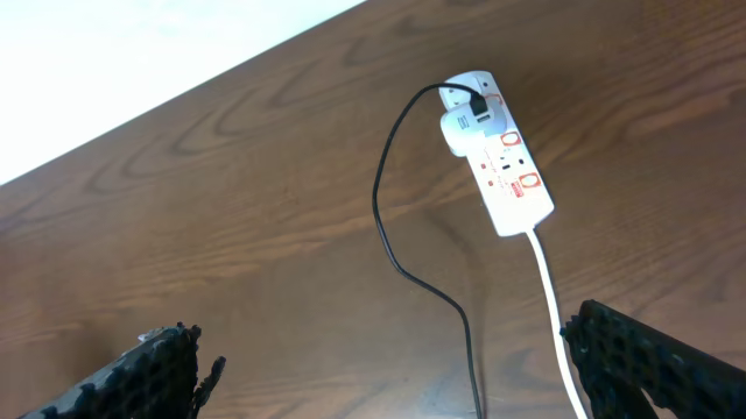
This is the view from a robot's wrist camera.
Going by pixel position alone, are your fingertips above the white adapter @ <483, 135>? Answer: no
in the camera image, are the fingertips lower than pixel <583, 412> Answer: no
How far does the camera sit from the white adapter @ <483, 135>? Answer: 408 mm
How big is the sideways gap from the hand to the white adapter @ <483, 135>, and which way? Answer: 120 mm right
